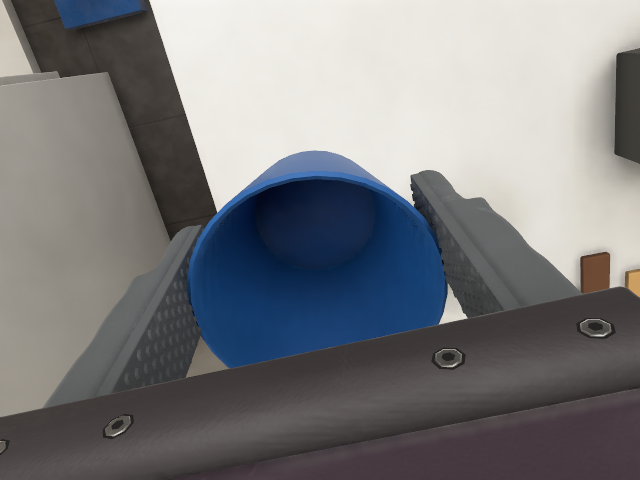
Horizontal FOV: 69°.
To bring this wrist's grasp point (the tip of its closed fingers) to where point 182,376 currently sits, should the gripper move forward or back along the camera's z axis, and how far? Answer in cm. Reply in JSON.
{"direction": "back", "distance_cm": 5.3}

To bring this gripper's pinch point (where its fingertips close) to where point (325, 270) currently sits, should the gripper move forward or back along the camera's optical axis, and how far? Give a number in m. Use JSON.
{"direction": "forward", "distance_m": 0.042}

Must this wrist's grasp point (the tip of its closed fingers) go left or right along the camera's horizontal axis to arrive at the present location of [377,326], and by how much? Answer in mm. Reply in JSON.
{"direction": "right", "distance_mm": 26}

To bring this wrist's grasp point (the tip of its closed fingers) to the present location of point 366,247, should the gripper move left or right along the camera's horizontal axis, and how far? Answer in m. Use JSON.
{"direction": "right", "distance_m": 0.025}

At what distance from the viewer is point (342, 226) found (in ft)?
0.721

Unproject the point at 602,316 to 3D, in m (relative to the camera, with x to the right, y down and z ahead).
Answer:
(0.041, 0.011, 0.067)

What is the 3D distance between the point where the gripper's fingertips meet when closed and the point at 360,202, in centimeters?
3.9

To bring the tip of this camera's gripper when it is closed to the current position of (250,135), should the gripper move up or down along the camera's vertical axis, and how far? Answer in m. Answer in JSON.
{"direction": "up", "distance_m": 0.102}

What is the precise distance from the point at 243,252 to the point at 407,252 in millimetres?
69

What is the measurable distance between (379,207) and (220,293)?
3.19 inches

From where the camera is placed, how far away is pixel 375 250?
21.3 centimetres

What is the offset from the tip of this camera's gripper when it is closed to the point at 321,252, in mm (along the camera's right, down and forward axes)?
(4, 11, 39)

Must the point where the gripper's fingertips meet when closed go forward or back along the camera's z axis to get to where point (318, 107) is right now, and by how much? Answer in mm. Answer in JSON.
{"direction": "forward", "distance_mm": 282}

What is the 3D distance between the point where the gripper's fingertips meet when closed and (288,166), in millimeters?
36

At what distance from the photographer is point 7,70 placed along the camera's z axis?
121.9 centimetres

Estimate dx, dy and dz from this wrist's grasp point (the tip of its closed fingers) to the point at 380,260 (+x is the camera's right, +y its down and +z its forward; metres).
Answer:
(0.030, 0.014, 0.020)

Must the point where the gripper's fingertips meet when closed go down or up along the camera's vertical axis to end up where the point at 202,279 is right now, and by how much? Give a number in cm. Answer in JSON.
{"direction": "down", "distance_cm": 1.8}

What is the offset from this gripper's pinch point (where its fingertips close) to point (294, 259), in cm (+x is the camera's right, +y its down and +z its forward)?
(-0.9, 1.5, 4.1)

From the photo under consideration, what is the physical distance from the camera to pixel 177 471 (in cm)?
6.1

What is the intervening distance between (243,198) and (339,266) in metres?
0.099
